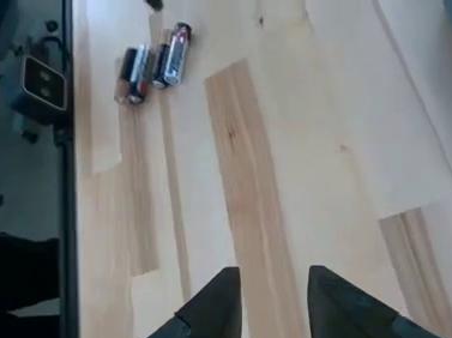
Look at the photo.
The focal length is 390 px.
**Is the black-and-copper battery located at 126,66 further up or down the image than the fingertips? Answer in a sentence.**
The black-and-copper battery located at 126,66 is further up in the image.

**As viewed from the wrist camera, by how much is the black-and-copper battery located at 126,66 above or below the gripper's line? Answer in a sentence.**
The up/down offset of the black-and-copper battery located at 126,66 from the tool axis, in the gripper's own frame, is 61 millimeters up.

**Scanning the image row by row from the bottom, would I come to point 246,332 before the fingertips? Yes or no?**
Yes.

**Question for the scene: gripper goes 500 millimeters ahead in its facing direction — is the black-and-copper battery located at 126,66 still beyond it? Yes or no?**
no

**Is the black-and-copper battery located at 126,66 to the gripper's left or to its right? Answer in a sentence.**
Relative to the gripper, the black-and-copper battery located at 126,66 is on the left.

